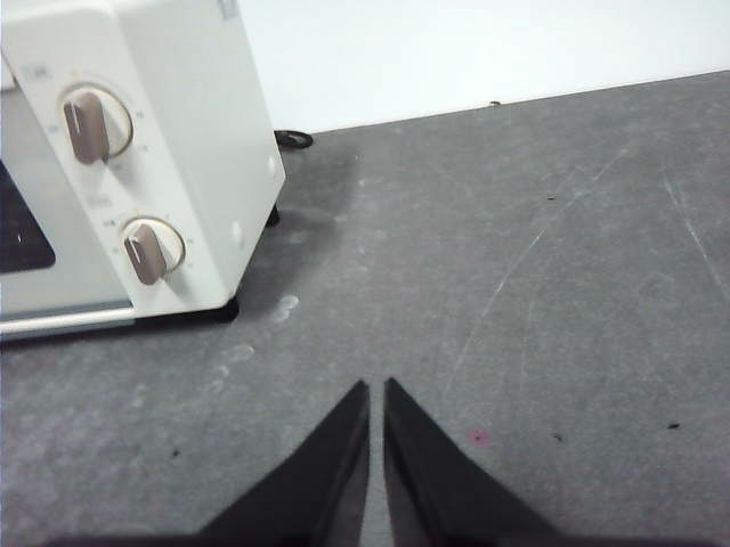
Query: Roughly how much farther back than the point at [668, 413] is the point at [256, 332] (inches)? Just the number.
Result: 4.1
